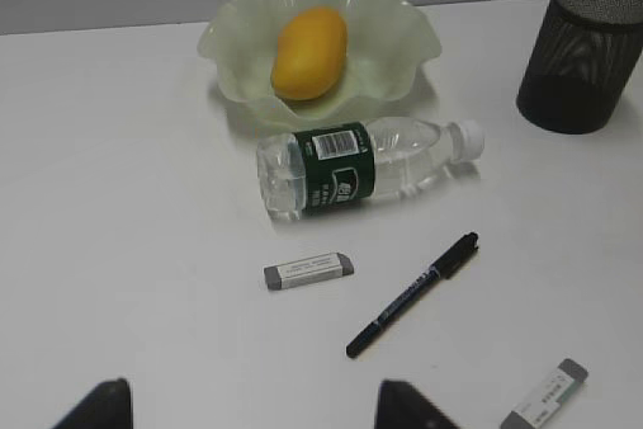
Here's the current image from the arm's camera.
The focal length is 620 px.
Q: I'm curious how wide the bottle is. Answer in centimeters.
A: 6
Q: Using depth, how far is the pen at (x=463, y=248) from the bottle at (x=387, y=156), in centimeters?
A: 9
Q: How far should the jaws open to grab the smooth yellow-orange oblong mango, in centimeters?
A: 6
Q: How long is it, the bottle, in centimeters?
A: 17
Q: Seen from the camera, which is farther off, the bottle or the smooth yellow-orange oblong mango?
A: smooth yellow-orange oblong mango
